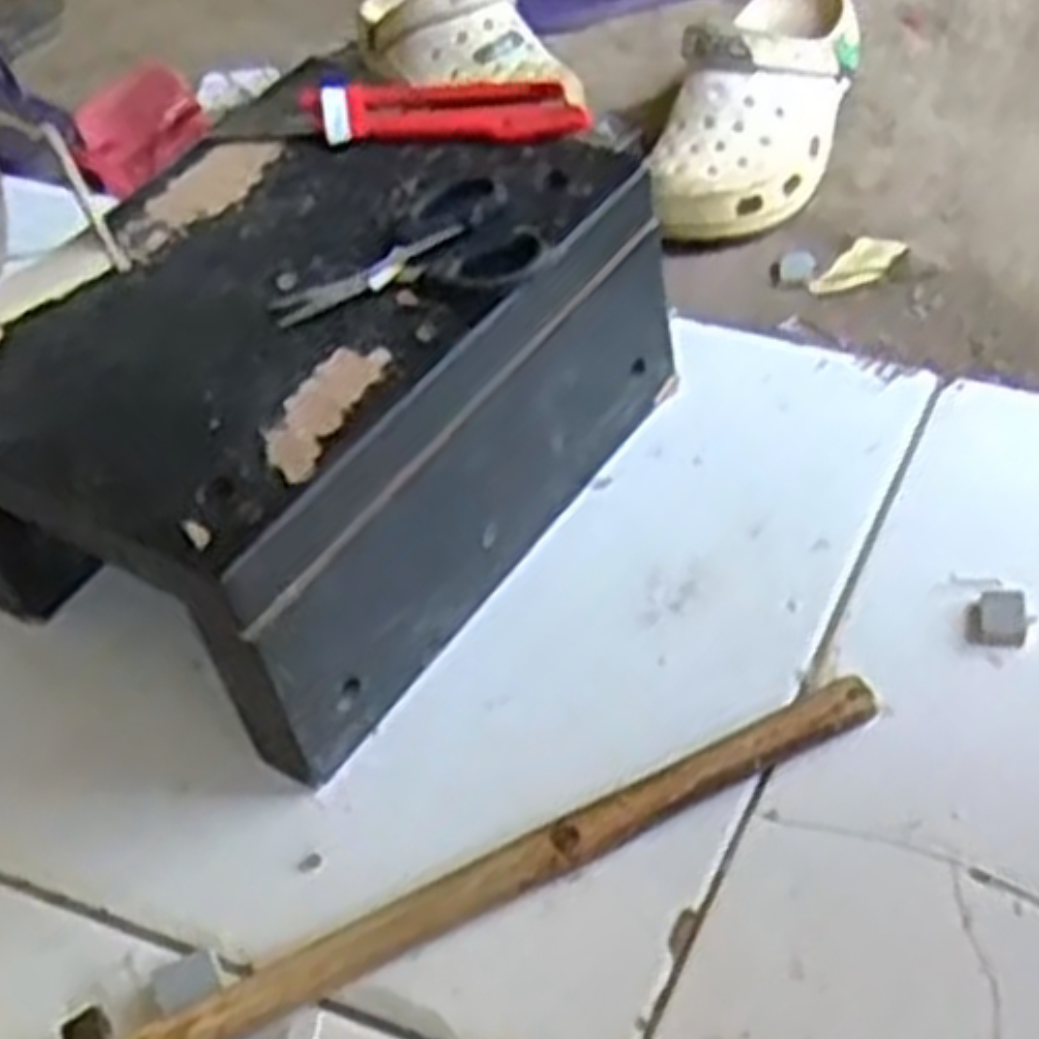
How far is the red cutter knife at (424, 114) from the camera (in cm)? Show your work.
Opposite edges: (219, 119), (590, 114)
Real size across the line of sight: about 17.1 cm
Size in the image = sqrt((590 - 219)^2 + (119 - 114)^2) = 371 px
Focal length: about 1660 px
Depth = focal length * real size / size in the image = 1660 * 17.1 / 371 = 76.5 cm
